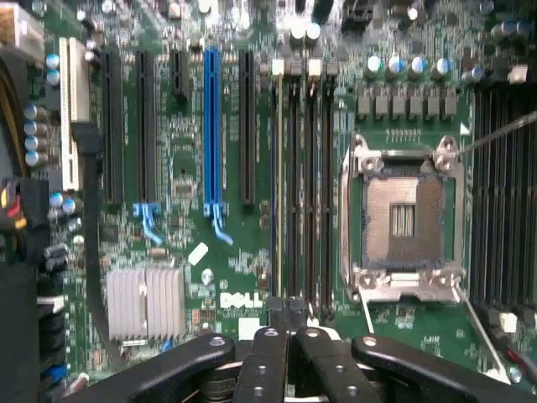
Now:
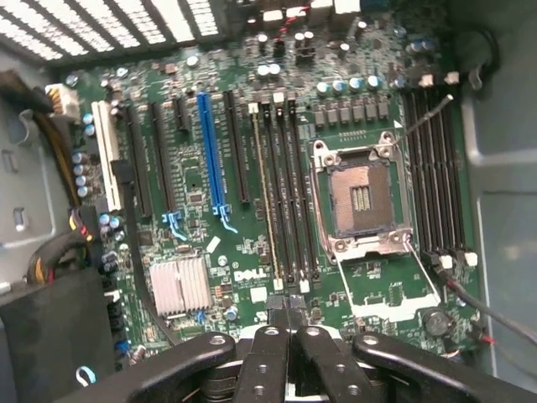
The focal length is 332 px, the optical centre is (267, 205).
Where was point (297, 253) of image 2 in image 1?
[308, 281]
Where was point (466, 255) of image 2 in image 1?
[535, 317]
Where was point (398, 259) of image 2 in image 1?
[439, 307]
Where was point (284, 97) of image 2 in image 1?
[320, 71]
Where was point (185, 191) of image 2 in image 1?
[170, 178]
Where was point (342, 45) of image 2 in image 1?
[410, 12]
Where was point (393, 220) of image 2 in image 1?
[441, 255]
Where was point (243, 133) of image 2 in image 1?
[259, 112]
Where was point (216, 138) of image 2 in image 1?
[221, 113]
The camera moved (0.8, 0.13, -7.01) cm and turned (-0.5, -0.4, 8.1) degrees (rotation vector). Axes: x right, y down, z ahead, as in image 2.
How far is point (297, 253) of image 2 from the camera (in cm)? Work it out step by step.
Match in image 1: (308, 281)
Lens distortion: small
With the camera's turn undone = (308, 281) rotated by (0.5, 0.4, -8.1) degrees = (320, 271)
Shift in x = 320 − 297 = 23 px
Pixels from centre = 320 − 267 = 53 px
Depth = (focal length × move right − pixels from centre × move ahead) ÷ shift = (332 × 0.8 − 53 × (-7.01)) ÷ 23 = (265.6 − (-371.53)) ÷ 23 = 637.13 ÷ 23 = 27.7 cm
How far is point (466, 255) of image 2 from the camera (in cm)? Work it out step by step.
Match in image 1: (535, 317)
Lens distortion: small
With the camera's turn undone = (535, 317) rotated by (0.5, 0.4, -8.1) degrees = (551, 275)
Shift in x = 551 − 466 = 85 px
Pixels from centre = 551 − 267 = 284 px
Depth = (focal length × move right − pixels from centre × move ahead) ÷ shift = (332 × 0.8 − 284 × (-7.01)) ÷ 85 = (265.6 − (-1990.84)) ÷ 85 = 2256.44 ÷ 85 = 26.5 cm
